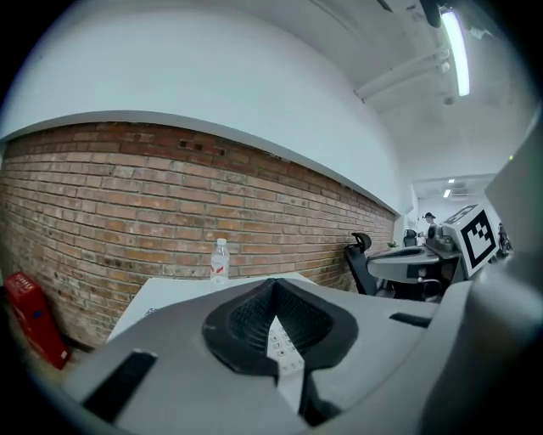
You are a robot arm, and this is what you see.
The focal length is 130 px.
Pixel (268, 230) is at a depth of 69.9 centimetres.
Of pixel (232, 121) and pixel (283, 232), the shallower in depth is pixel (232, 121).
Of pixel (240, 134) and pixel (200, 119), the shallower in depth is pixel (200, 119).
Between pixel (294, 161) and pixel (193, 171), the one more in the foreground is pixel (193, 171).
